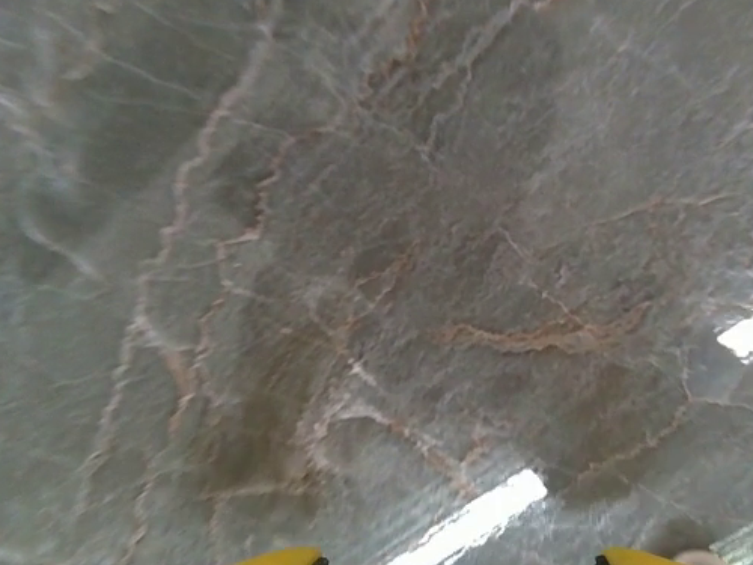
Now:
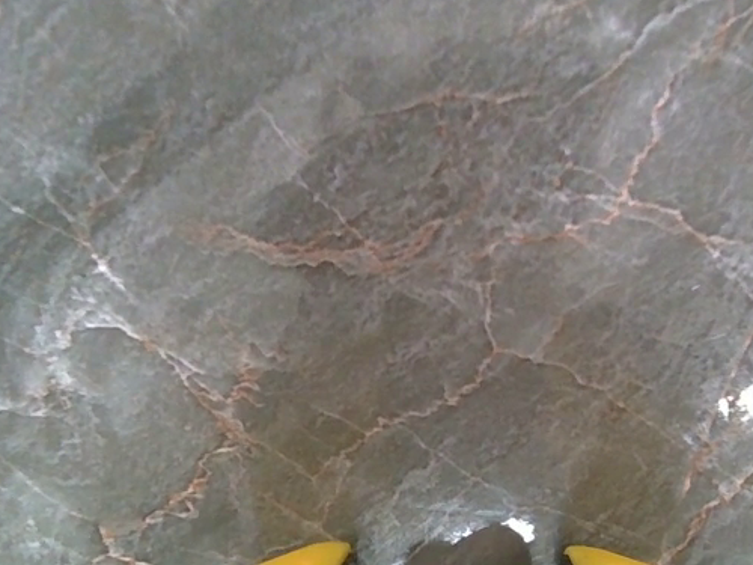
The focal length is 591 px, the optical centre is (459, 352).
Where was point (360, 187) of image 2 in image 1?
[582, 283]
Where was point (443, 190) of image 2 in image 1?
[652, 278]
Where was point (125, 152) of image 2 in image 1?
[381, 275]
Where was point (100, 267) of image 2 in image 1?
[355, 369]
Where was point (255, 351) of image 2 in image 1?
[487, 422]
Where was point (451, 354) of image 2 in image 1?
[652, 407]
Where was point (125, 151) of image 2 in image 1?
[381, 274]
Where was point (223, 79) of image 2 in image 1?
[468, 207]
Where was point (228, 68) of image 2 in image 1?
[472, 199]
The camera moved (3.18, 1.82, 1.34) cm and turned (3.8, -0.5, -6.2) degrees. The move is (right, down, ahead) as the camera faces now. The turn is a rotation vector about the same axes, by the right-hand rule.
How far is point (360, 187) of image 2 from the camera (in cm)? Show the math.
In image 1: (582, 283)
Lens distortion: small
Corrected for the turn = (582, 283) rotated by (-3.8, 0.5, 6.2) degrees = (591, 336)
Shift in x = 591 - 360 = 231 px
Pixels from centre = 591 - 459 = 132 px
Depth = (focal length * move right - pixels from centre * move ahead) / shift = (591 * 3.18 - 132 * 1.34) / 231 = (1879.38 - 176.88) / 231 = 1702.5 / 231 = 7.4 cm
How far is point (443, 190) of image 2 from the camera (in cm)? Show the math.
In image 1: (652, 278)
Lens distortion: small
Corrected for the turn = (652, 278) rotated by (-3.8, 0.5, 6.2) degrees = (661, 339)
Shift in x = 661 - 443 = 218 px
Pixels from centre = 661 - 459 = 202 px
Depth = (focal length * move right - pixels from centre * move ahead) / shift = (591 * 3.18 - 202 * 1.34) / 218 = (1879.38 - 270.68) / 218 = 1608.7 / 218 = 7.4 cm
